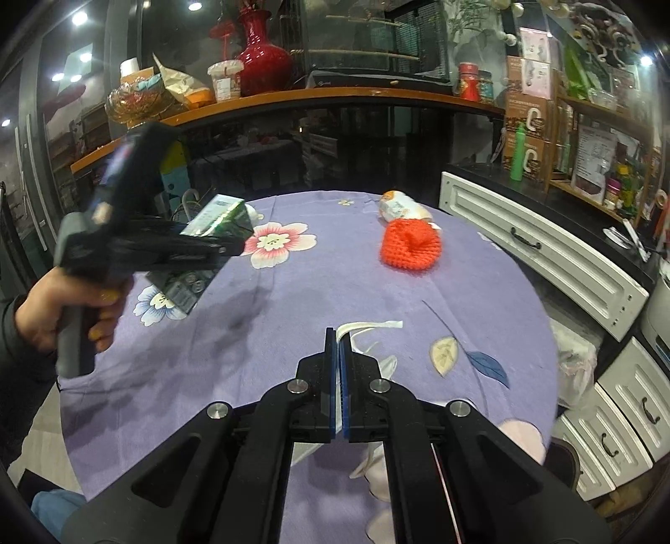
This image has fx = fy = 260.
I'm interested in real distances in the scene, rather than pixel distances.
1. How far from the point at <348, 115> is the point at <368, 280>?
Approx. 1.943 m.
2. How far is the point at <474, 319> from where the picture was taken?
Approx. 0.270 m.
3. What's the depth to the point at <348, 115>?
Approx. 1.815 m.
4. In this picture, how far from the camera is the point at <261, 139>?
Approx. 1.670 m.
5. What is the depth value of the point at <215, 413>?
Approx. 0.064 m.
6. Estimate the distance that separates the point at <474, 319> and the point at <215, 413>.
Approx. 0.288 m.
